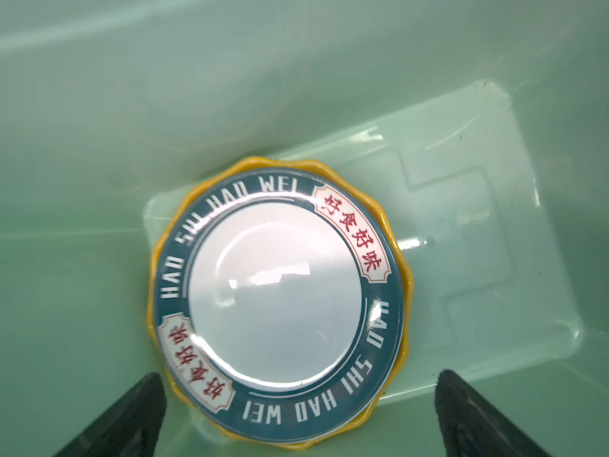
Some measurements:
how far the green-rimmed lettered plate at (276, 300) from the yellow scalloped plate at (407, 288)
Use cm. Going straight from the green-rimmed lettered plate at (276, 300) to the yellow scalloped plate at (407, 288) covers 9.2 centimetres.
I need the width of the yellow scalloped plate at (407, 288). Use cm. The real-world width of the yellow scalloped plate at (407, 288) is close to 18.3 centimetres.
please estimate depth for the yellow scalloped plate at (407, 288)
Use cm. The yellow scalloped plate at (407, 288) appears at a camera distance of 19.0 centimetres.
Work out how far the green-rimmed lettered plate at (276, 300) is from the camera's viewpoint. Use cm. By my estimate, the green-rimmed lettered plate at (276, 300) is 20.5 centimetres from the camera.
